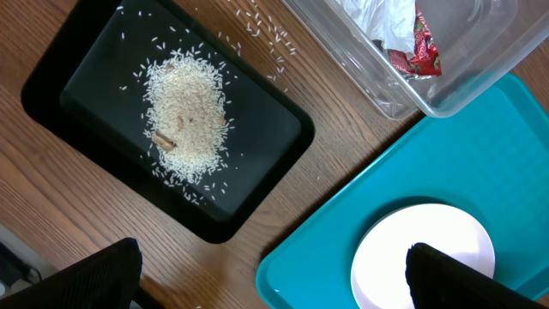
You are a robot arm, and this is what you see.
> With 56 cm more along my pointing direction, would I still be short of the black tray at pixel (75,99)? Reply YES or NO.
NO
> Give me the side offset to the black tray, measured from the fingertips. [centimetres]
Left 23.6 cm
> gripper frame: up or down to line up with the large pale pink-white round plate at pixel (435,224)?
Down
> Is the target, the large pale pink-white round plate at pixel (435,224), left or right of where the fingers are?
Right
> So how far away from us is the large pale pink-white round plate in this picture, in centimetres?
35.6 cm
